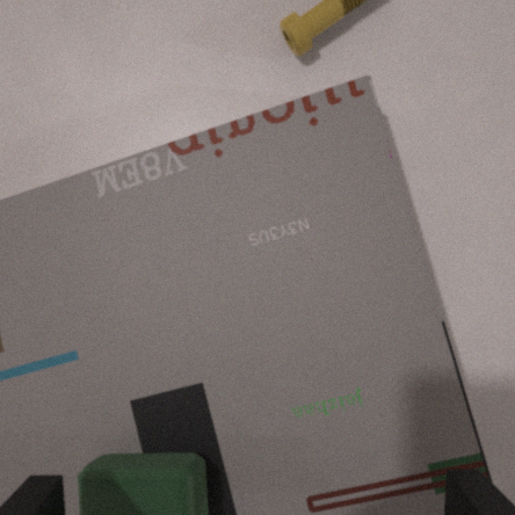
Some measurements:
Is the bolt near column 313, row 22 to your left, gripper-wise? no
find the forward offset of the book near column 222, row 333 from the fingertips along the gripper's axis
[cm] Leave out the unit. 3.0
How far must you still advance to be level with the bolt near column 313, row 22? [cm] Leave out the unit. 5.4
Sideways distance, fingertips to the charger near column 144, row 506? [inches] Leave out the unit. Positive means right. -1.2
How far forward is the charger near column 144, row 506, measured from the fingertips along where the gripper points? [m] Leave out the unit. 0.009
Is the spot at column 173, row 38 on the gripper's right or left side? left
